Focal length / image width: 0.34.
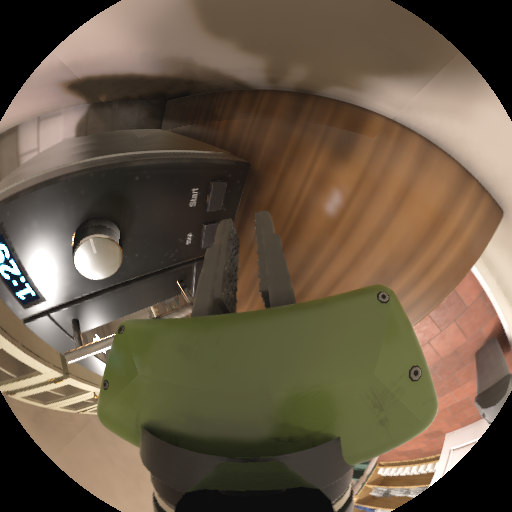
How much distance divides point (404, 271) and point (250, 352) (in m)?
0.123

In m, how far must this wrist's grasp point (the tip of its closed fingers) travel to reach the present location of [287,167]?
0.061

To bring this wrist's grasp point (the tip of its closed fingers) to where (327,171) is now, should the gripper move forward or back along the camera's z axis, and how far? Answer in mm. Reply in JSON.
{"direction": "back", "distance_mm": 24}

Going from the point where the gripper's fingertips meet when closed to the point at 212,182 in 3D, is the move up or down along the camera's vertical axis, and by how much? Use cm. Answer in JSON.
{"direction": "up", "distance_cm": 3.0}

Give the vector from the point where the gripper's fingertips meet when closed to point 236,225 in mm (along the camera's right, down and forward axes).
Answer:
(-17, -7, 75)

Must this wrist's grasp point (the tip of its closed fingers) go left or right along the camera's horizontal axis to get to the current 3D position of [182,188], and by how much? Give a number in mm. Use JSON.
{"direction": "left", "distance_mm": 50}

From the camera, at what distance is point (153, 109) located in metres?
0.297

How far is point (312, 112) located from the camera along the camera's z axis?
107 millimetres

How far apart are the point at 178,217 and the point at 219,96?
0.198 m

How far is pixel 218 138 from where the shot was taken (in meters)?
0.197

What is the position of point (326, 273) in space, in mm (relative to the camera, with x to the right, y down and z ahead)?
(63, 16, 145)

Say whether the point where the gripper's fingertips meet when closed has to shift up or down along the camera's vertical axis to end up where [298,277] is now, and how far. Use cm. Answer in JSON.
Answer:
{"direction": "down", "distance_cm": 5.3}

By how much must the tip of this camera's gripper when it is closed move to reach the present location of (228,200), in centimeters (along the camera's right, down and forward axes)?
(-2.0, -2.3, 2.2)

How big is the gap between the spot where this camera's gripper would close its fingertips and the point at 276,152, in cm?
7.2

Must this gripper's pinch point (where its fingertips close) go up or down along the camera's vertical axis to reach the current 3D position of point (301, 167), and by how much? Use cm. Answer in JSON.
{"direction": "up", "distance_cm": 4.4}

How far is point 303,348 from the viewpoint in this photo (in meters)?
0.037

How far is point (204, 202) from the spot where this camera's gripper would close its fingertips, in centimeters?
4.2

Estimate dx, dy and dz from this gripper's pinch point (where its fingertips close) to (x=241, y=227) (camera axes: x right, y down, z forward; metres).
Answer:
(-0.010, -0.003, 0.069)

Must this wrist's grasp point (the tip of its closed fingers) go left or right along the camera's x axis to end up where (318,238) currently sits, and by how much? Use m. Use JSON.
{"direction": "right", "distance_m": 0.061}

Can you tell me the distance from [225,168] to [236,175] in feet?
0.051
